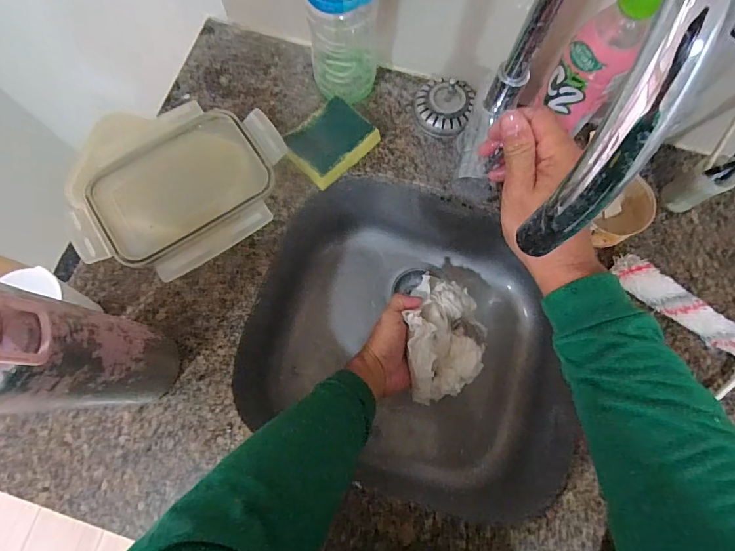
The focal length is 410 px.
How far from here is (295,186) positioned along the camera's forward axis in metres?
0.49

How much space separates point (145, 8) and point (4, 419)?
32.00 inches

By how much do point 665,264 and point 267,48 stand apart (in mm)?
564

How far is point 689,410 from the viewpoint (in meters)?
0.26

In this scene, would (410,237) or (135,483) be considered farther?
(410,237)

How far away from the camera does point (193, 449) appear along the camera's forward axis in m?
0.41

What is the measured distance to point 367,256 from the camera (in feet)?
2.22

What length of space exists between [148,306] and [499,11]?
19.23 inches

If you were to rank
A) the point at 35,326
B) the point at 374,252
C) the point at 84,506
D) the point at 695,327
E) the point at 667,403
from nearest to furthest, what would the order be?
the point at 35,326, the point at 667,403, the point at 84,506, the point at 695,327, the point at 374,252

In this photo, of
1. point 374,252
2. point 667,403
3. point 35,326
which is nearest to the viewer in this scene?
point 35,326

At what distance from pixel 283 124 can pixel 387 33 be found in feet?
0.54

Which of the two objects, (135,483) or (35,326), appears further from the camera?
(135,483)

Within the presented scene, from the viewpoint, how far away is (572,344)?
0.31 meters

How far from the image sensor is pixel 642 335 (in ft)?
0.92

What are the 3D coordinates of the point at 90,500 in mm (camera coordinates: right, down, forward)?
(-270, 219, 397)

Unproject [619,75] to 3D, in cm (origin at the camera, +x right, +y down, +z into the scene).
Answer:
(22.3, -17.8, 36.1)

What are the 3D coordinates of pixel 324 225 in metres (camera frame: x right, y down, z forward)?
(-0.068, -0.079, 0.640)

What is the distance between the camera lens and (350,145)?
474 mm

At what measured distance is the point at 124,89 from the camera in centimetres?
88.0

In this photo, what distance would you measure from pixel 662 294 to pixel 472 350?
0.714ft

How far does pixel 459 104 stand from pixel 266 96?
24.6cm

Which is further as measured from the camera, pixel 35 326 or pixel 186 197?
pixel 186 197

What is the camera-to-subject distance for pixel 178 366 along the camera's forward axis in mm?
434
